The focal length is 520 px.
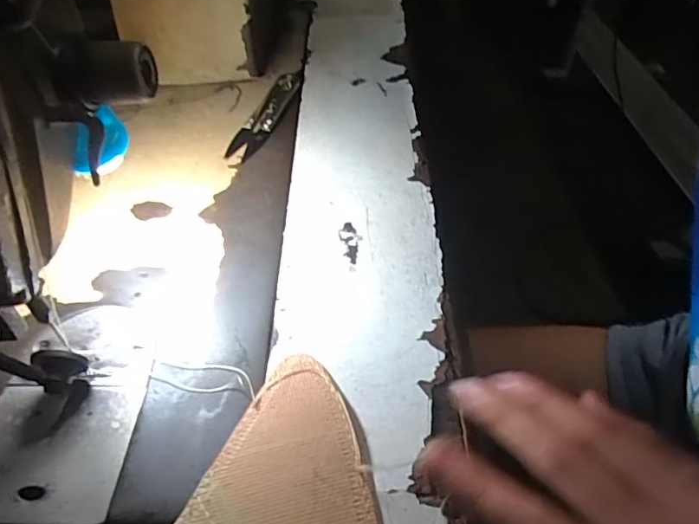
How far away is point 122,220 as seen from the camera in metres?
0.299

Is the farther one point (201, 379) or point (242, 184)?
point (242, 184)

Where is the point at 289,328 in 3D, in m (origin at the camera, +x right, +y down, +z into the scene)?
(-0.028, 0.031, 0.240)

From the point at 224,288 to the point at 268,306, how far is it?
0.028 metres

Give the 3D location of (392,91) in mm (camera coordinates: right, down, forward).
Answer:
(31, -125, 380)

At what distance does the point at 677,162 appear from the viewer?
1261 mm

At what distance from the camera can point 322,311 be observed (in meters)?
0.247

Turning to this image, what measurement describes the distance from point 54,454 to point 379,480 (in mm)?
128

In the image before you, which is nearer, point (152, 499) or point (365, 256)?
point (152, 499)

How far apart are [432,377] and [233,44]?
0.973 feet

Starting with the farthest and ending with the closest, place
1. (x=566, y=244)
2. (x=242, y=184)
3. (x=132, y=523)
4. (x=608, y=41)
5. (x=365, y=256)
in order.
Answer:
(x=566, y=244), (x=608, y=41), (x=242, y=184), (x=365, y=256), (x=132, y=523)

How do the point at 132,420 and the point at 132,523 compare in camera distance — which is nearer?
the point at 132,523

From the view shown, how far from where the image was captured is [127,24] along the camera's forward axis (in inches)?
14.40

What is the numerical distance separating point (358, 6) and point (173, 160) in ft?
0.869

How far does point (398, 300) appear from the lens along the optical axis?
0.252 metres

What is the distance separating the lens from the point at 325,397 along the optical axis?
21.3 cm

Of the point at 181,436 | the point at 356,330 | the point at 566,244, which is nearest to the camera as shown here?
the point at 181,436

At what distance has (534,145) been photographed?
1815mm

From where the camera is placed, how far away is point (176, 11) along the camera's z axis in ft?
1.196

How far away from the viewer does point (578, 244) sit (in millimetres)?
1796

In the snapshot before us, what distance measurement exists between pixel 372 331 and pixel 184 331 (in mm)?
88

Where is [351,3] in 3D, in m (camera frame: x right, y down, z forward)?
(0.001, -0.249, 0.495)

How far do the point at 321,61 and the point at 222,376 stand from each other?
285 millimetres
